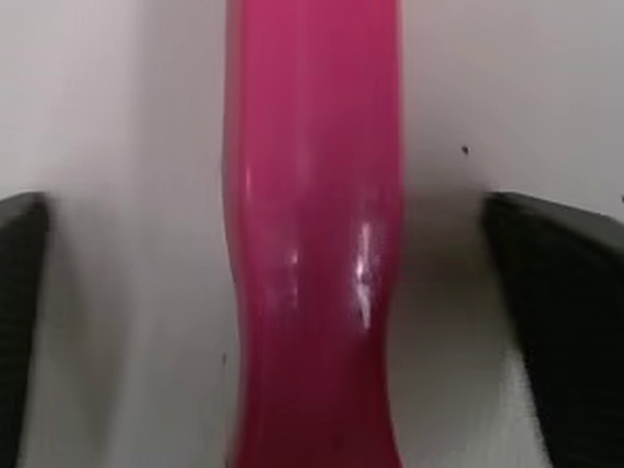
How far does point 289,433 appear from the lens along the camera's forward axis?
86mm

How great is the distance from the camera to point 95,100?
0.331 feet

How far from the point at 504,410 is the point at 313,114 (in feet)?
0.133

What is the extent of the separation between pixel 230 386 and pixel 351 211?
0.086 feet

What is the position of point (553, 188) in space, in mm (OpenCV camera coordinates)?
(30, -6, 107)

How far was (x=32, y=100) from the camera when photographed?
100mm

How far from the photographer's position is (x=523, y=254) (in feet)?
0.311

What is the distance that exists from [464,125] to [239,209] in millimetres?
34

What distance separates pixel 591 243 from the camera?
8.3 cm

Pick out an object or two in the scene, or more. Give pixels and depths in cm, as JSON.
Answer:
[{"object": "pink-handled screwdriver", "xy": [317, 106], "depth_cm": 8.9}]

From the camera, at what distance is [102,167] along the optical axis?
0.328ft

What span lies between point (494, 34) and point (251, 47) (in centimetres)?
3.5

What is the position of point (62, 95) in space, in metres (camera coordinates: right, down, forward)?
(-0.032, -0.018, 0.100)

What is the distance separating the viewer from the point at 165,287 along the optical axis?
9.9 cm

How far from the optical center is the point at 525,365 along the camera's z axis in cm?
9.4
